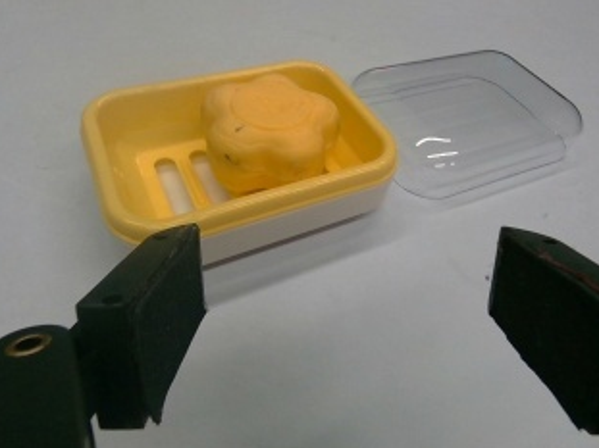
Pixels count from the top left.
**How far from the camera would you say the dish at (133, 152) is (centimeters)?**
20.7 centimeters.

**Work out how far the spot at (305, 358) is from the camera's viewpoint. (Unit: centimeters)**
16.2 centimeters.

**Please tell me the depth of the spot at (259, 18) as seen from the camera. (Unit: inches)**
13.1 inches.

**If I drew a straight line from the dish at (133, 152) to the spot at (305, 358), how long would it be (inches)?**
5.1 inches.

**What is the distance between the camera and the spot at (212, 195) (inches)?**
7.9 inches.

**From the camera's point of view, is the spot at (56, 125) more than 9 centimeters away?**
Yes.

